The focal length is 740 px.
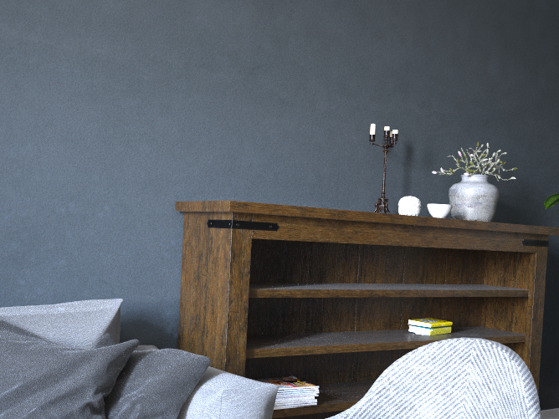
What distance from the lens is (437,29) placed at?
387 cm

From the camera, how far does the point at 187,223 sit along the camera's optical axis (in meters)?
3.04

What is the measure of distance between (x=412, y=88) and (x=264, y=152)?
0.95m

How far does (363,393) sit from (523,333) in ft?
3.43

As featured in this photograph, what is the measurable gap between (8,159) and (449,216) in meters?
2.25

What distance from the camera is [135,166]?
2975 mm

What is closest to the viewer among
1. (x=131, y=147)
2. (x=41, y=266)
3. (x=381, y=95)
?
(x=41, y=266)

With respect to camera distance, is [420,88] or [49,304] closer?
[49,304]

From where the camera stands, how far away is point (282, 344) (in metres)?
2.96

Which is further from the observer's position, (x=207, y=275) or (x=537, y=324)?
(x=537, y=324)

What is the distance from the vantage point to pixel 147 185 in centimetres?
300

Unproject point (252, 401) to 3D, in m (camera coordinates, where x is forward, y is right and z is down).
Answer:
(2.22, -0.08, 0.58)

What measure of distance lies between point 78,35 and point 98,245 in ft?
2.59

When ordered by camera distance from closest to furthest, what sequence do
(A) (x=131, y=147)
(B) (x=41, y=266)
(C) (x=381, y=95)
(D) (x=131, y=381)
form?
(D) (x=131, y=381) < (B) (x=41, y=266) < (A) (x=131, y=147) < (C) (x=381, y=95)

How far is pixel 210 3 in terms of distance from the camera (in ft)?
10.4

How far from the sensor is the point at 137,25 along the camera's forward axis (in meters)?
2.98

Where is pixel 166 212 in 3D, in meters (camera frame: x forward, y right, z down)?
(3.05, -0.46, 0.02)

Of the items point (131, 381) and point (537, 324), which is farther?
point (537, 324)

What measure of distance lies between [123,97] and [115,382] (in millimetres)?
1205

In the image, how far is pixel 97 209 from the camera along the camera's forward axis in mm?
2888

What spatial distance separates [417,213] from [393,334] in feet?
1.91

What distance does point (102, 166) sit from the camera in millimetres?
2901

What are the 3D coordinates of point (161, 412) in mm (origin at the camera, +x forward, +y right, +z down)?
(2199, -355, 609)
